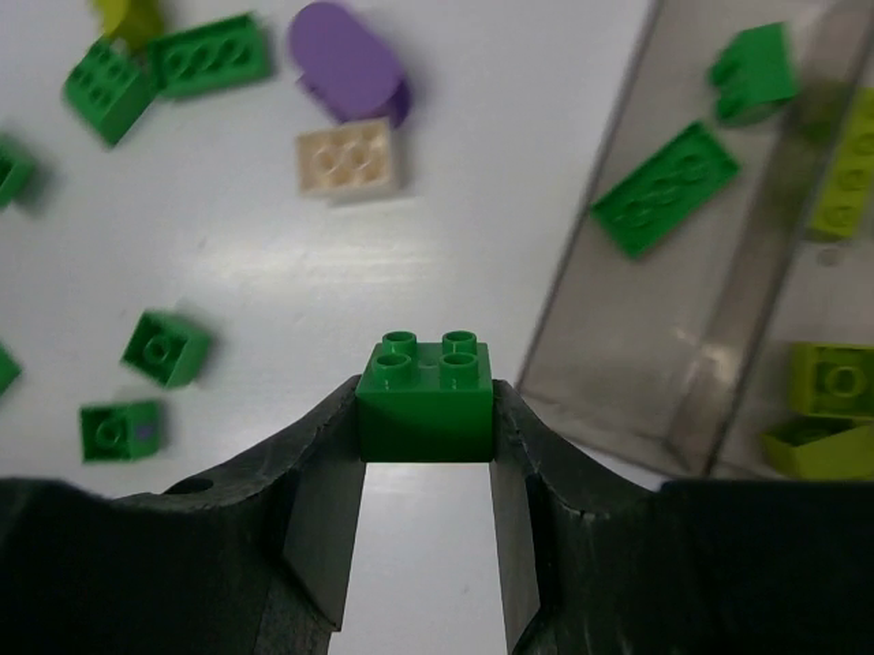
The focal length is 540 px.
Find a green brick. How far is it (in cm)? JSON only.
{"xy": [426, 396], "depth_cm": 13.3}
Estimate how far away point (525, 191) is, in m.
0.270
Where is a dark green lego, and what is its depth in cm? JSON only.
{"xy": [168, 347], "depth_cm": 27.9}
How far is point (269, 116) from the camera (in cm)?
29.0
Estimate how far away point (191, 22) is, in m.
0.295
